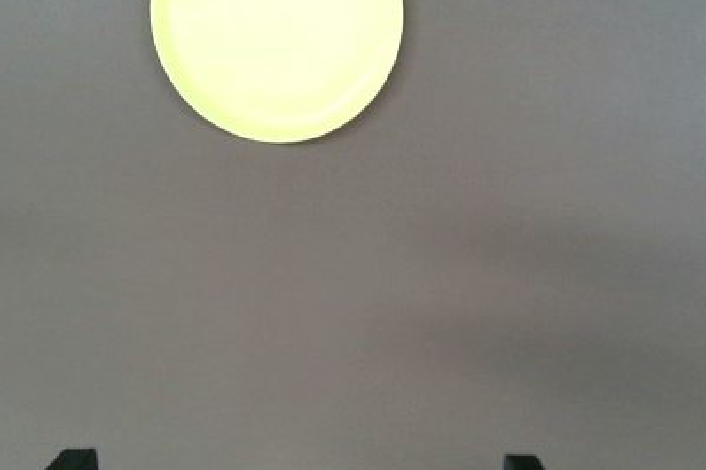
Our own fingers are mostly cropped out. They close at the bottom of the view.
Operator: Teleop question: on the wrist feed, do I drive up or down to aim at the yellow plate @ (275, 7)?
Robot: Aiming the end effector at the yellow plate @ (275, 7) requires, in the camera image, a move up.
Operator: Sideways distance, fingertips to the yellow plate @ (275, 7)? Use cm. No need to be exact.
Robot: With respect to the gripper tips, the lateral displacement of the yellow plate @ (275, 7) is 4 centimetres left.
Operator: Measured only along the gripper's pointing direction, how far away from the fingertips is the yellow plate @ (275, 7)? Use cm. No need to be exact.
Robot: The fingertips would come level with the yellow plate @ (275, 7) after a forward move of 37 centimetres.
